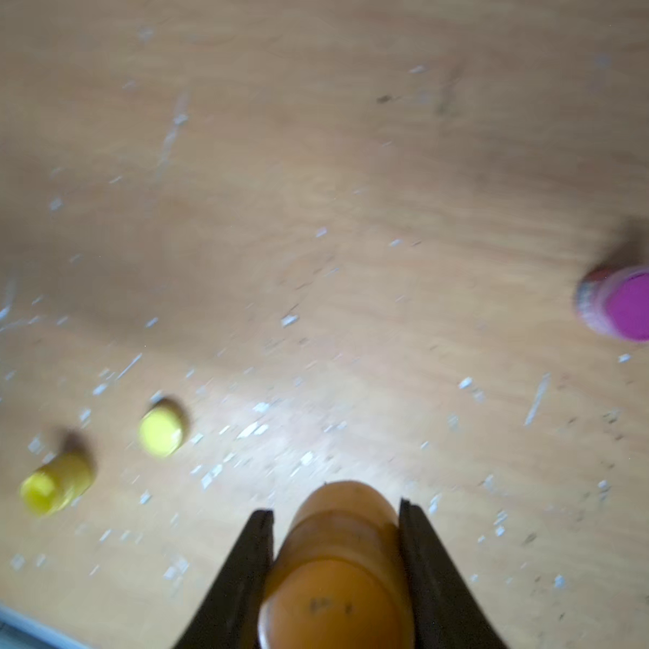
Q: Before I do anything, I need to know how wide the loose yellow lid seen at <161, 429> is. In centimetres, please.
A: 3.7 cm.
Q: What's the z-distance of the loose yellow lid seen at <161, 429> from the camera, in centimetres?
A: 26.2 cm.
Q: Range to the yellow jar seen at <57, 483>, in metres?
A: 0.265 m.
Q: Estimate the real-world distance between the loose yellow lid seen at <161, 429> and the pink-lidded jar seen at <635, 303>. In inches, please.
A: 11.4 in.
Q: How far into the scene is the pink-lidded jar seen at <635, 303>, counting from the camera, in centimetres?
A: 16.9 cm.
